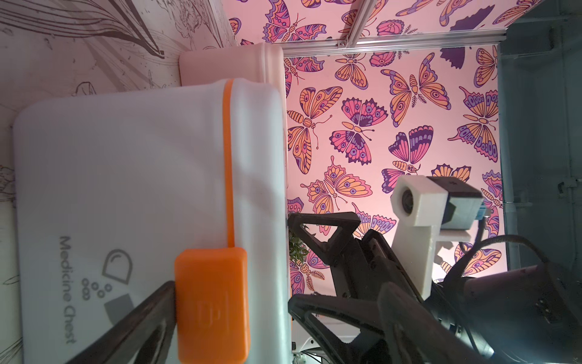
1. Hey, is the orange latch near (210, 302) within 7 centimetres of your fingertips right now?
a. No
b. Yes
b
